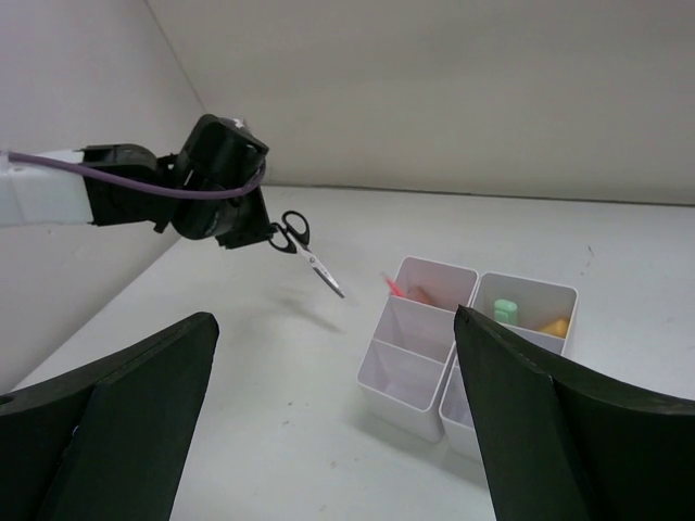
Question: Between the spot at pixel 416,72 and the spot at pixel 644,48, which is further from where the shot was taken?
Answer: The spot at pixel 416,72.

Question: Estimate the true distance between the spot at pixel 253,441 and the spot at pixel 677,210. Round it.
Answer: 69 centimetres.

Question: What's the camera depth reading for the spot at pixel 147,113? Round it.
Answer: 94 centimetres.

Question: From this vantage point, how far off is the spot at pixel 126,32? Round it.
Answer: 88 centimetres.

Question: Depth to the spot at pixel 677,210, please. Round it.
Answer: 63 centimetres.

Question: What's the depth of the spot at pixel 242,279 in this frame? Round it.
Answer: 81 centimetres.

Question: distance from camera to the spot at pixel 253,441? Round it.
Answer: 54 centimetres.

